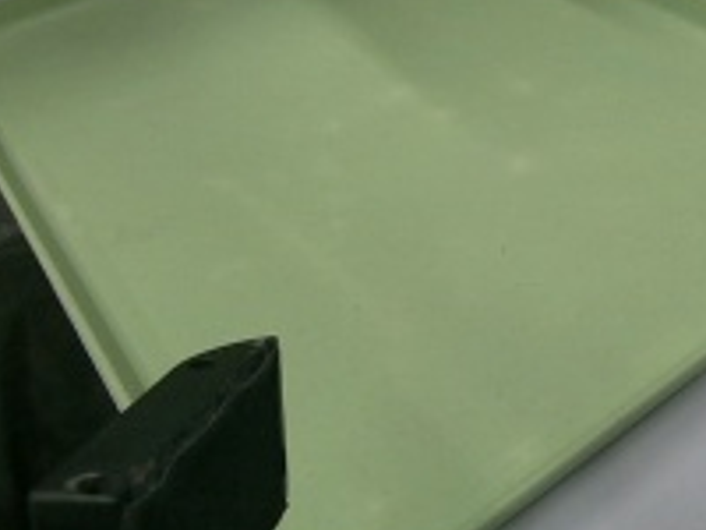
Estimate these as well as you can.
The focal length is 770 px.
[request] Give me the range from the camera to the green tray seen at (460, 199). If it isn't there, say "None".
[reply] Along the camera's viewing axis, the green tray seen at (460, 199) is 258 mm out.
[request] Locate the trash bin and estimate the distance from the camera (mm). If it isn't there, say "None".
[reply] None
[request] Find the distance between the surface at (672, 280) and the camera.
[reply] The range from the camera to the surface at (672, 280) is 214 mm.
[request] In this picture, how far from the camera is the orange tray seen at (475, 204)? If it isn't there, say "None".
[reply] None
